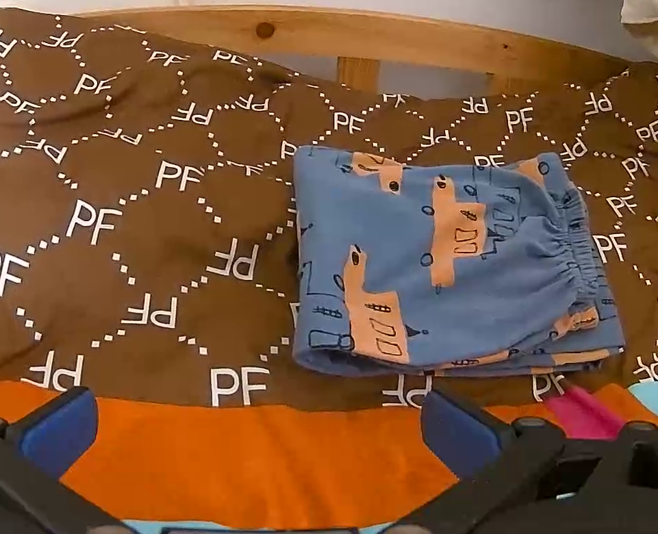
**Question:** How far would I have to move to get from the folded blue pants near 450,266 to the brown blanket near 49,218 in a straight line?
**Answer:** Roughly 0.256 m

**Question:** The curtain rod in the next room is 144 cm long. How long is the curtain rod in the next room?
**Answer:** The curtain rod in the next room is 144 cm long.

**Question:** For the spot at pixel 590,134 and the folded blue pants near 450,266, which is farther from the camera?
**Answer:** The spot at pixel 590,134

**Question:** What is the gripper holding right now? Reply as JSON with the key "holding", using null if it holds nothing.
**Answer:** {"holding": null}

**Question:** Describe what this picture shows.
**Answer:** A folded pair of blue pants with an orange print lies on a brown bedspread patterned with white PF letters, with a wooden rail behind and two gripper fingers in the foreground.

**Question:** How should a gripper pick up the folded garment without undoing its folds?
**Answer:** Grip through all of its layers at once and lift it slowly, keeping it level.

